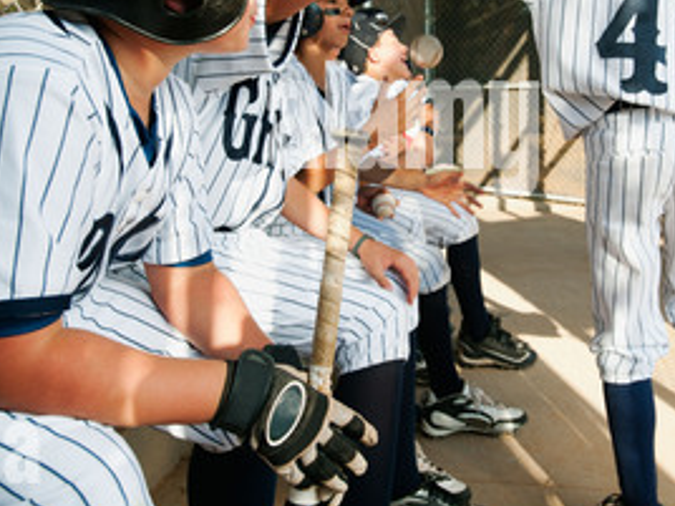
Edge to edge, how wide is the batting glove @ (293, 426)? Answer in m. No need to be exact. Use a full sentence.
The true width of the batting glove @ (293, 426) is 0.08m.
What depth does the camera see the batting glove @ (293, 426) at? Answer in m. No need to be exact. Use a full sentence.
Along the camera's viewing axis, the batting glove @ (293, 426) is 0.79m out.
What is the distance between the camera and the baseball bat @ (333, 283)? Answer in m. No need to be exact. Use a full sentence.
Measured from the camera, the baseball bat @ (333, 283) is 0.92m away.
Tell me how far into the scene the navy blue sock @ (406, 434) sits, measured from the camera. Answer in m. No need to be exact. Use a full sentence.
Along the camera's viewing axis, the navy blue sock @ (406, 434) is 1.25m out.
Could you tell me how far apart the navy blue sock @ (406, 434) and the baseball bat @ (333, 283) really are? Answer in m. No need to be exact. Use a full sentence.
The navy blue sock @ (406, 434) and the baseball bat @ (333, 283) sit about 0.43m from each other.
